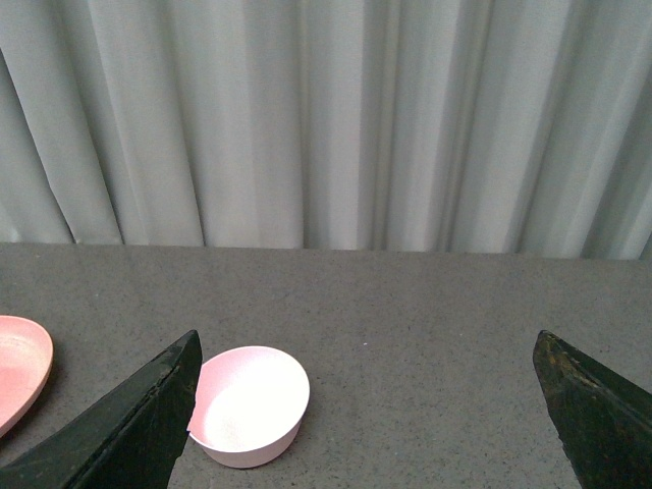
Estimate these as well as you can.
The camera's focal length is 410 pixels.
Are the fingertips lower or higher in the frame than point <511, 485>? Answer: higher
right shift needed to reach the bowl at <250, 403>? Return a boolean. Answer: false
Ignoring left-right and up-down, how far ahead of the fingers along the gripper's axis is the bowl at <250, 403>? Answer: 214 millimetres
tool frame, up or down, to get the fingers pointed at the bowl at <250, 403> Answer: down
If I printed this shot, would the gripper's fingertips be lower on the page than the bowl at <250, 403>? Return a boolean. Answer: false
